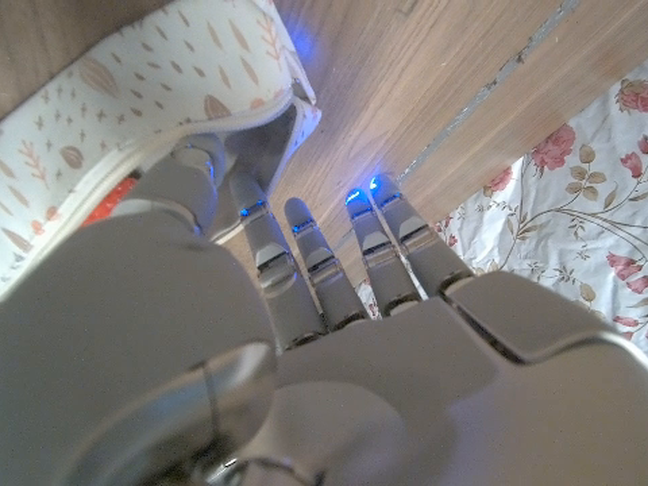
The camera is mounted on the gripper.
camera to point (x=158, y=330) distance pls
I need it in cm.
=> The depth is 4.7 centimeters.
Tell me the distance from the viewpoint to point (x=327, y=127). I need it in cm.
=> About 21.0 centimeters from the camera.
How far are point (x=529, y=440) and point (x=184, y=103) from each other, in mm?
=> roughly 124 millimeters
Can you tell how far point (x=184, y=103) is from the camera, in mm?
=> The camera is 107 millimeters from point (x=184, y=103).
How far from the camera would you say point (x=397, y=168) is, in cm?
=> 30.8 centimeters.
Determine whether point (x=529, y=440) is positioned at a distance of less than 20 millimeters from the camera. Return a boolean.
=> false
